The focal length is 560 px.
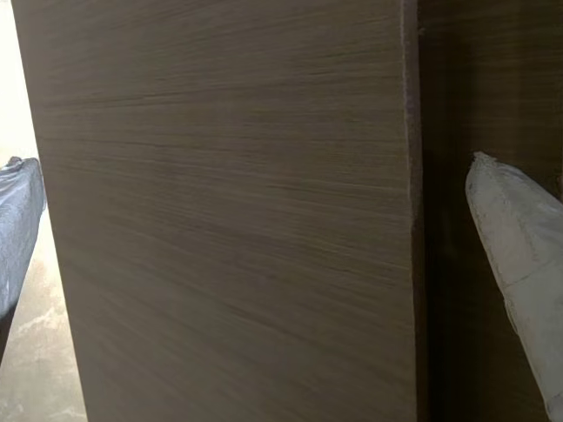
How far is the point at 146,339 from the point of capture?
0.847ft

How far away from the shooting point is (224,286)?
7.89 inches

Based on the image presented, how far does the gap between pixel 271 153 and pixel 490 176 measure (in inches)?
2.73

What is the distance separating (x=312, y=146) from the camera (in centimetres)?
16.3

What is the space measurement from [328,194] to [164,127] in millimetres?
75

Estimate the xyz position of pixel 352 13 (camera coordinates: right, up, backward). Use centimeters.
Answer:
(1.8, 5.0, -14.7)

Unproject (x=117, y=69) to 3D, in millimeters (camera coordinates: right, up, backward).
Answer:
(-67, 57, -221)

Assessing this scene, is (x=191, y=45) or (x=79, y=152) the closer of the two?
(x=191, y=45)

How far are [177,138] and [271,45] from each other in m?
0.055

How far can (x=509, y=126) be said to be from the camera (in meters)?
0.138

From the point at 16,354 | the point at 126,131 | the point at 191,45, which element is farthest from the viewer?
the point at 16,354

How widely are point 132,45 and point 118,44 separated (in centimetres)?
1.1

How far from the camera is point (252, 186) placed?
0.585 feet

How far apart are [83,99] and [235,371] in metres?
0.140

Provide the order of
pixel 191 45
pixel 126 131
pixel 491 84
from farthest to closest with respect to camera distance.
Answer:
pixel 126 131 → pixel 191 45 → pixel 491 84

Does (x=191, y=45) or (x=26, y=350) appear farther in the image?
(x=26, y=350)

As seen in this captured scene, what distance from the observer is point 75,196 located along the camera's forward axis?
0.282 metres

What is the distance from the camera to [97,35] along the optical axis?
226mm

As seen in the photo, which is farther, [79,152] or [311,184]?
[79,152]

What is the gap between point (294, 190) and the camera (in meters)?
0.168

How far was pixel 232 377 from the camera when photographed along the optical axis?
8.29 inches

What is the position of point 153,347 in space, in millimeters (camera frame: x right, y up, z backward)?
(-60, -63, -255)

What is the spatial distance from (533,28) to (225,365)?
5.84 inches
